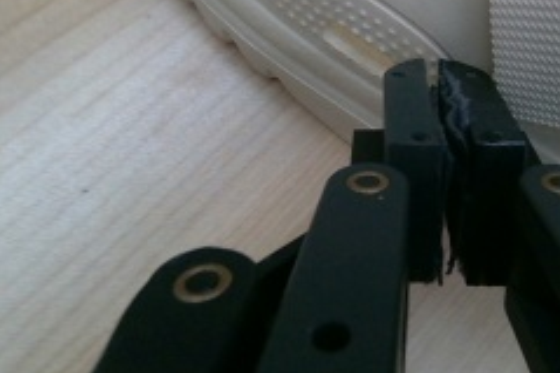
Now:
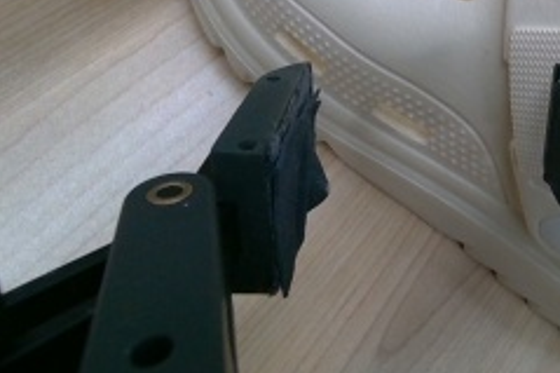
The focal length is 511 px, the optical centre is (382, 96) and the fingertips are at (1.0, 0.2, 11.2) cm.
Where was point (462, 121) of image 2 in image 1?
[432, 44]
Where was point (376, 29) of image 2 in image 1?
out of view
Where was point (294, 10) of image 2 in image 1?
out of view
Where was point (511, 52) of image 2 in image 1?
out of view
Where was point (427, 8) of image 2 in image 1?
out of view
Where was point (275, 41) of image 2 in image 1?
out of view
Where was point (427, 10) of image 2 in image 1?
out of view
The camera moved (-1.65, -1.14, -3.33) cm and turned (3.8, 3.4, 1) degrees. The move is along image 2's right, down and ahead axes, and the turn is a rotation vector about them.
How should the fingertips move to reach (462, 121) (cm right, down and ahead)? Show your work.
In image 1: (432, 44)
Lens distortion: small
With the camera's turn undone = (432, 44) rotated by (-3.8, -3.4, -1) degrees = (401, 78)
Shift in x = 401 - 462 = -61 px
Pixels from centre = 401 - 382 = 19 px
Depth = (focal length · move right - pixels from centre · move ahead) / shift = (511 · (-1.65) - 19 · (-3.33)) / (-61) = (-843.15 - (-63.27)) / (-61) = -779.88 / (-61) = 12.8 cm
Right of the camera = (x - centre x) · depth / focal length = (462 - 382) · 12.8 / 511 = 2.0 cm
Down from the camera = (y - centre y) · depth / focal length = (121 - 96) · 12.8 / 511 = 0.6 cm
From the fingertips = (right, down, depth) - fingertips = (2.0, 0.6, 12.8) - (1.0, 0.2, 11.2) = (1.0, 0.4, 1.6) cm
Would the fingertips close on that exact spot? maybe
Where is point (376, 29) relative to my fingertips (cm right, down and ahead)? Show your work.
In image 1: out of view, so can't triangulate
Estimated depth ≈ 13.4 cm
Right of the camera = (x - centre x) · depth / focal length = (376 - 382) · 13.4 / 511 = -0.2 cm
Down from the camera = (y - centre y) · depth / focal length = (29 - 96) · 13.4 / 511 = -1.8 cm
From the fingertips = (right, down, depth) - fingertips = (-0.2, -1.8, 13.4) - (1.0, 0.2, 11.2) = (-1.2, -2.0, 2.2) cm
Would the fingertips close on that exact spot? no
